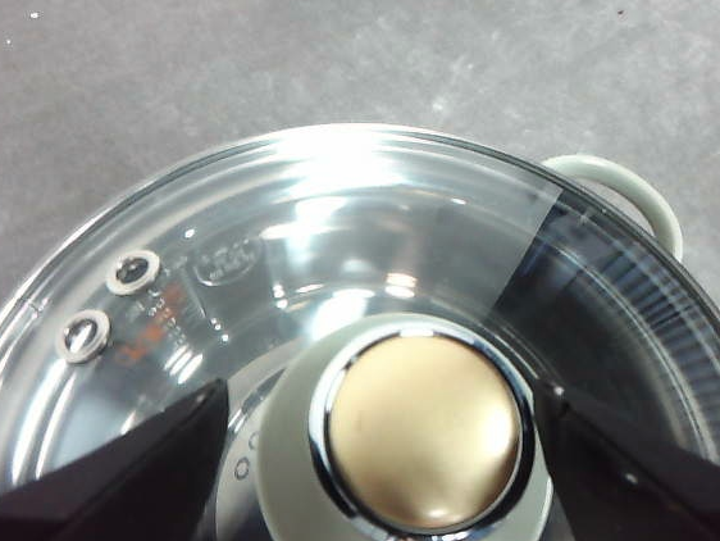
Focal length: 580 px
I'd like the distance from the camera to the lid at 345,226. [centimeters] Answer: 22.8 centimeters
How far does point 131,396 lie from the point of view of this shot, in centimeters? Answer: 19.9 centimeters
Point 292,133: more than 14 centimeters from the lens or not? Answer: Yes
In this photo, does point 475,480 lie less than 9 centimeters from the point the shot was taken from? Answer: No
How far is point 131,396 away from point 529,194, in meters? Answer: 0.160 meters
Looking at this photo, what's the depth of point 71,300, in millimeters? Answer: 184 millimeters
